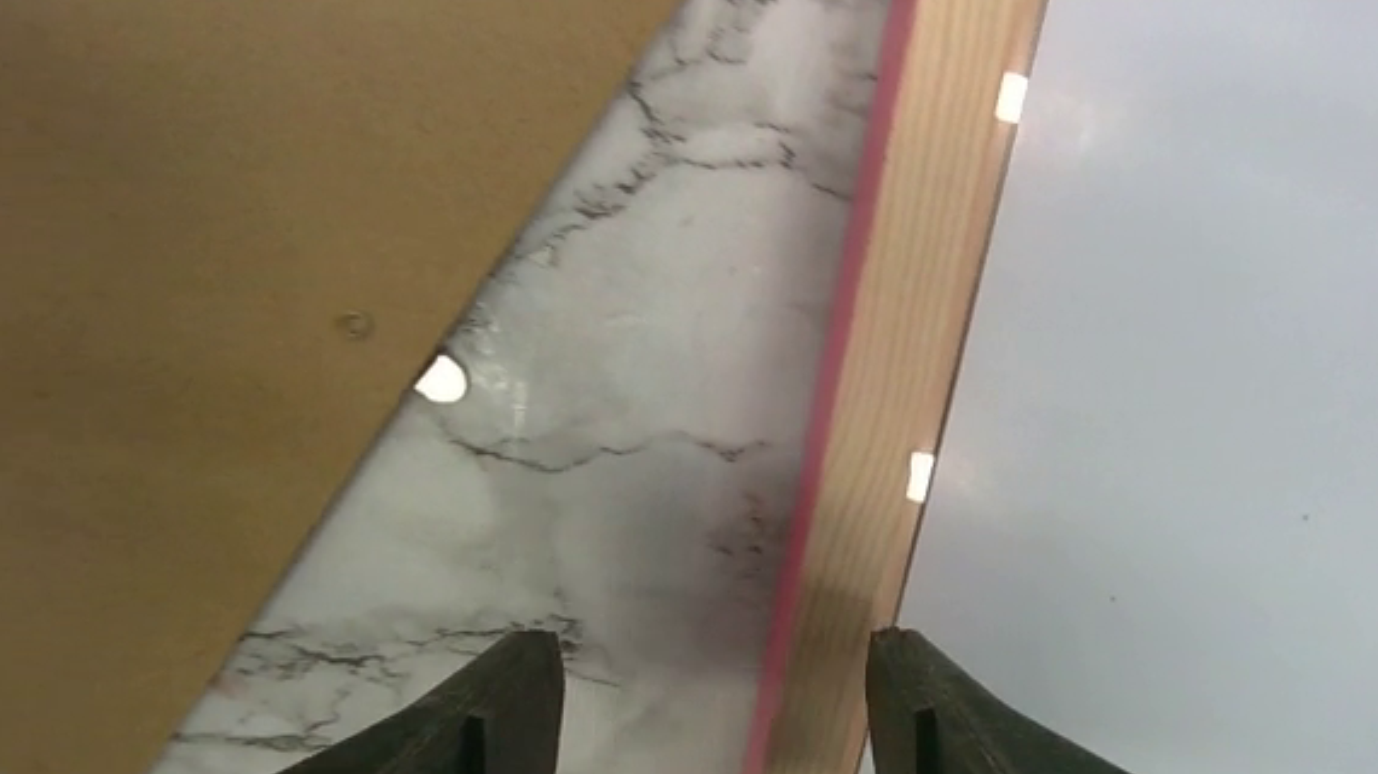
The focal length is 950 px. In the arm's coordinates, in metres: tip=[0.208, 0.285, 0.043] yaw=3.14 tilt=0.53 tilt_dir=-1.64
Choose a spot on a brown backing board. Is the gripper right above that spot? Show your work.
Brown backing board: pixel (255, 151)
Going straight down, the gripper lands at: (714, 580)
Error right in the image: about -0.069 m
Error up in the image: about 0.076 m
Image right, in the arm's axes = (cos(yaw), sin(yaw)) = (cos(3.14), sin(3.14)) = (-1.000, 0.002)
Image up, in the arm's axes = (-sin(yaw), cos(yaw)) = (-0.002, -1.000)
Move = error right * image right + error up * image up = -0.069 * (-1.000, 0.002) + 0.076 * (-0.002, -1.000) = (0.069, -0.076) m
Goal = tip + move = (0.208, 0.285) + (0.069, -0.076) = (0.277, 0.209) m
Length of the move = sqrt(0.069^2 + (-0.076)^2) = 0.103 m
Lined up (within 0.02 m)? 0.103 >= 0.02, so no
